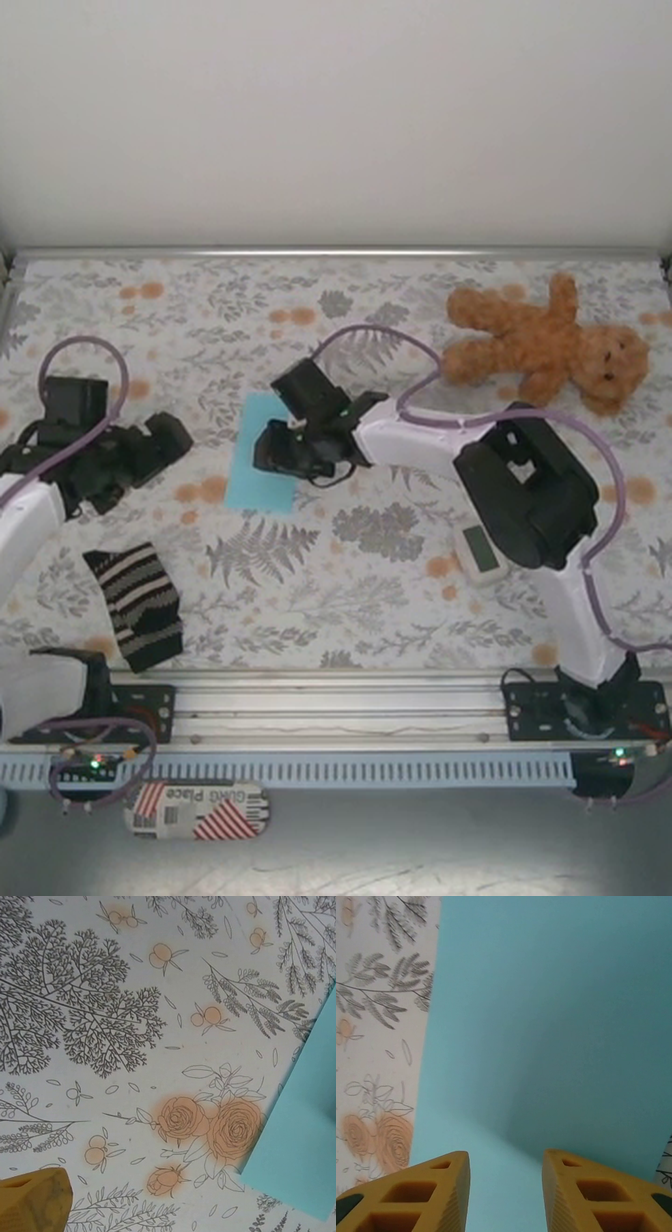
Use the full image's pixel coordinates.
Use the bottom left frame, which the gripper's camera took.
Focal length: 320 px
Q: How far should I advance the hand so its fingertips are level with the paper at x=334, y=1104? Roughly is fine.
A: around 0.14 m
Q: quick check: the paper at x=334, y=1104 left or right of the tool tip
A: right
